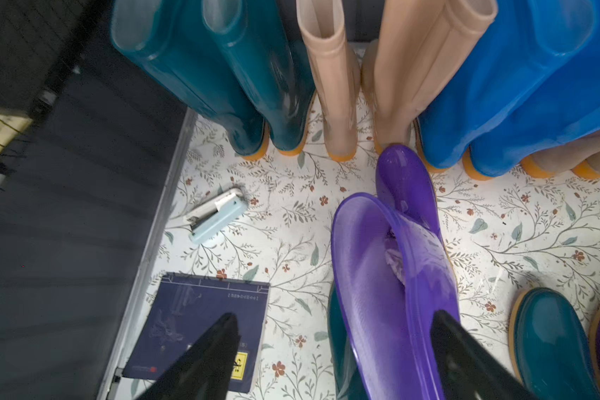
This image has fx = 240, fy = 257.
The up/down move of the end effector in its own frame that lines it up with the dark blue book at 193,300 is 228 mm down.
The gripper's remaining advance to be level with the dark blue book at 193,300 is 195 mm.
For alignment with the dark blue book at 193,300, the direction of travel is left.
